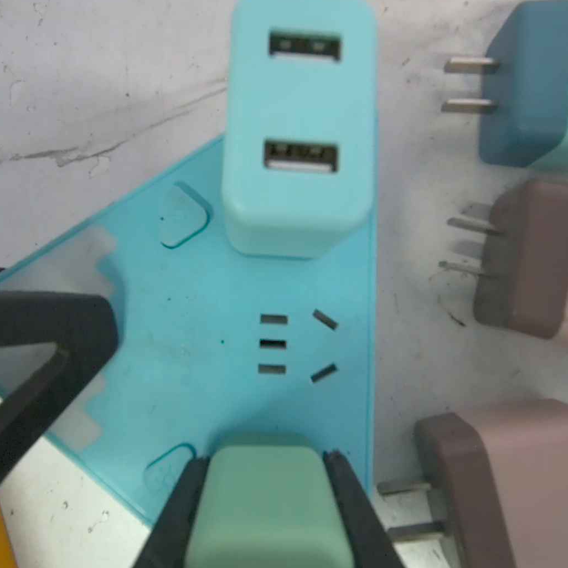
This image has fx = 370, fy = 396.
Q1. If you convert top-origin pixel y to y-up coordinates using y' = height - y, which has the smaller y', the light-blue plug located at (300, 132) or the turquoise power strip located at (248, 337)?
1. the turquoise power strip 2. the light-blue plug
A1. 1.

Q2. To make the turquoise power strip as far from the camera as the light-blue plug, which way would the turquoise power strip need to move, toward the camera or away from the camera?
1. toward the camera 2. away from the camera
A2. 1.

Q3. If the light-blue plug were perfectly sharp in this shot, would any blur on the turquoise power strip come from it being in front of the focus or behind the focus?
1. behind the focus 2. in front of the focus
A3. 1.

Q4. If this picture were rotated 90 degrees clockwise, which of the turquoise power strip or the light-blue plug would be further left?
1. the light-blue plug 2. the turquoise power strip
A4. 2.

